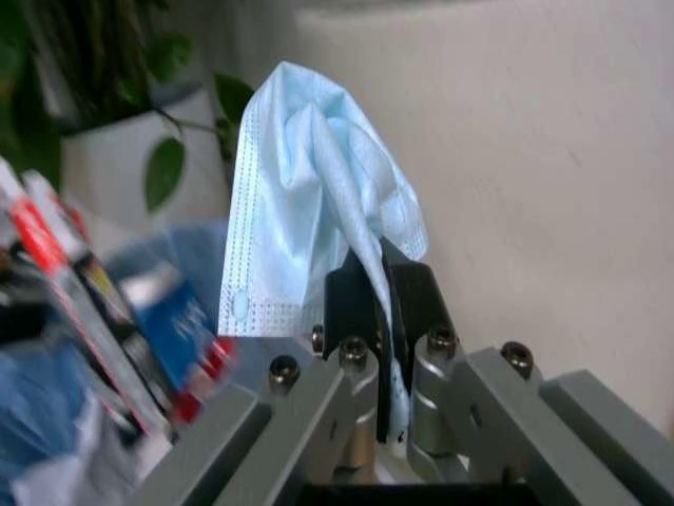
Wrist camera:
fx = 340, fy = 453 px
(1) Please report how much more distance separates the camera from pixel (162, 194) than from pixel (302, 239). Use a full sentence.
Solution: Along the optical axis, pixel (162, 194) is offset behind pixel (302, 239) by 13.7 inches.
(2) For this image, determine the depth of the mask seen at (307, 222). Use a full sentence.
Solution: In camera coordinates, the mask seen at (307, 222) has a depth of 5.8 inches.
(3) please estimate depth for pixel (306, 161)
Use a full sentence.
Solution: Looking through the camera, pixel (306, 161) is about 5.6 inches away.
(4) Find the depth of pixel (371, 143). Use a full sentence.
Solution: Looking through the camera, pixel (371, 143) is about 5.7 inches away.
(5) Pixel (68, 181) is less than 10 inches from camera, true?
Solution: no
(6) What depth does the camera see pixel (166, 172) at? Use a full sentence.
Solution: The range from the camera to pixel (166, 172) is 19.9 inches.
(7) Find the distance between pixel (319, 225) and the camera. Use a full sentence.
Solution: The scene depth at pixel (319, 225) is 5.8 inches.
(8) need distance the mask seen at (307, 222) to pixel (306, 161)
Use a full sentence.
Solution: The straight-line distance between the mask seen at (307, 222) and pixel (306, 161) is 0.8 inches.
